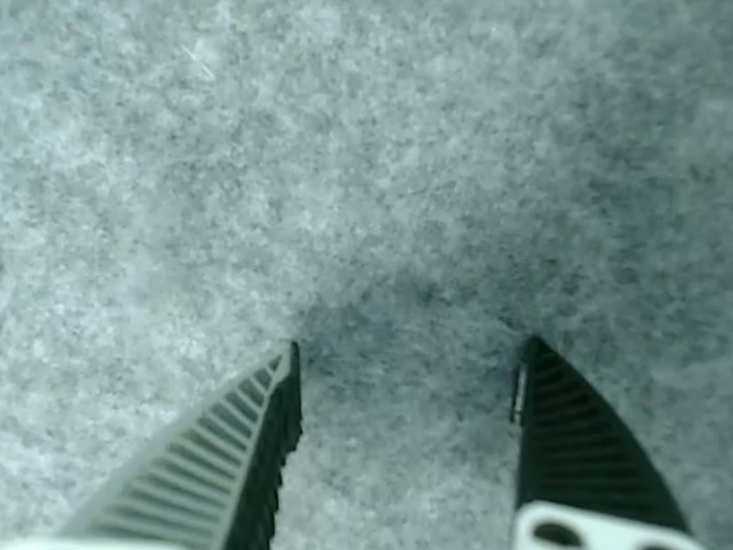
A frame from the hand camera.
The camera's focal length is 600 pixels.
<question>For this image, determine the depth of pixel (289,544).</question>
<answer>0.14 m from the camera.</answer>
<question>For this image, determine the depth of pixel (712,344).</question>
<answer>0.12 m from the camera.</answer>
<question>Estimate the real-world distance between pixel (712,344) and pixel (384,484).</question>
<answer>0.07 m</answer>
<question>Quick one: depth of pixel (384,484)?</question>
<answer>It's about 0.13 m away.</answer>
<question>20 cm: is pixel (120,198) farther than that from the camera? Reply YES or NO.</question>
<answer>NO</answer>
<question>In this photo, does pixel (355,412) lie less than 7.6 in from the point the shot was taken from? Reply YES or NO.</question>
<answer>YES</answer>
